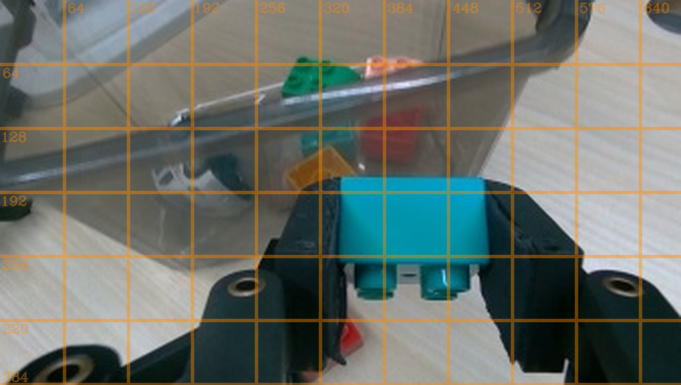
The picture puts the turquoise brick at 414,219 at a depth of 9.2 centimeters.
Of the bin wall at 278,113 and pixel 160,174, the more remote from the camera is pixel 160,174.
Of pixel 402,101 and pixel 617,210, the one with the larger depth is pixel 617,210.
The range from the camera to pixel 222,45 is 29.5 centimeters.
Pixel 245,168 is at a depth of 17.0 centimeters.
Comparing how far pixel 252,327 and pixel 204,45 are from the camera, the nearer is pixel 252,327.
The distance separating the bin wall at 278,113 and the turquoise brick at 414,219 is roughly 6.4 centimeters.
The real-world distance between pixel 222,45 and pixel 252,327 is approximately 26.9 centimeters.
